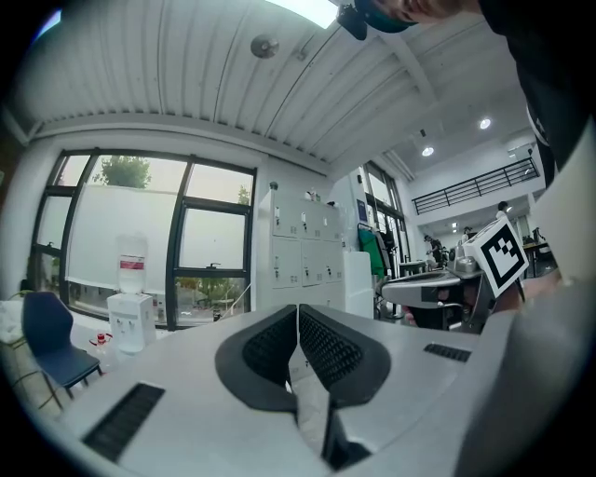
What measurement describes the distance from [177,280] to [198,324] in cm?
60.4

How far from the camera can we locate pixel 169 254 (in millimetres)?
1294

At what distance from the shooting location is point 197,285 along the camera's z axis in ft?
4.89

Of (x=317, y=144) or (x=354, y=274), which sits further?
(x=317, y=144)

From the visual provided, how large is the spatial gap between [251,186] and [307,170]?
1024mm

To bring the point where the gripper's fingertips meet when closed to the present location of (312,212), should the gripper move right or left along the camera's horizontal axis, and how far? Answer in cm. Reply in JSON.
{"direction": "right", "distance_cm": 15.6}

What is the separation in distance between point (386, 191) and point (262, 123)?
18.071 feet

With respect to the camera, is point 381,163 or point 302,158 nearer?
point 302,158

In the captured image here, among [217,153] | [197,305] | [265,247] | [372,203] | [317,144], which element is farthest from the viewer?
[372,203]

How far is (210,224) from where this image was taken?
1670 mm

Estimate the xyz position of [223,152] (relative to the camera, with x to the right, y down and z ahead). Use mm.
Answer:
(-1062, -1192, 1701)

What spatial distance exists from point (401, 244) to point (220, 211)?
619.8cm

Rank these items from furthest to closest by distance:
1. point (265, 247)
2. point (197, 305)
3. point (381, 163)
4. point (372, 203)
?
point (381, 163) → point (372, 203) → point (197, 305) → point (265, 247)

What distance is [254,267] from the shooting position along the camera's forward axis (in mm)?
1734

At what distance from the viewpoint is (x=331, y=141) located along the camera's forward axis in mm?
2029

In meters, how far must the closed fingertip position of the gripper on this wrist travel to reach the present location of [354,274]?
1.75

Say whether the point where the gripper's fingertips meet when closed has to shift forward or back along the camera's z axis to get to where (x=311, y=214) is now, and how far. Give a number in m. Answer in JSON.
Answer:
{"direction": "forward", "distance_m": 1.446}

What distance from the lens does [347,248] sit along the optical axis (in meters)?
1.78

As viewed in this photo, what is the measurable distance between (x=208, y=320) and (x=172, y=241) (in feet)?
3.50

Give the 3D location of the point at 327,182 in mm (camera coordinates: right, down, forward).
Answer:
(571, -1045, 2604)

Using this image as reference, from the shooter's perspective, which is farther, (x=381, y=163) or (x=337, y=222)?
(x=381, y=163)

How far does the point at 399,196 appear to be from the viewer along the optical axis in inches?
238.98

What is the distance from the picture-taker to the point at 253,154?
6.085 ft

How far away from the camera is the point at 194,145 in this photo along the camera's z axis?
1468 mm

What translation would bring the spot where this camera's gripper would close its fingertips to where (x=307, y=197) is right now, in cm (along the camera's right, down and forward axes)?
(10.8, -50.7, 149.4)

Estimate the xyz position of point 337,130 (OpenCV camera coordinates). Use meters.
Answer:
(0.604, -1.601, 1.817)

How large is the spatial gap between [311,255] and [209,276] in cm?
126.8
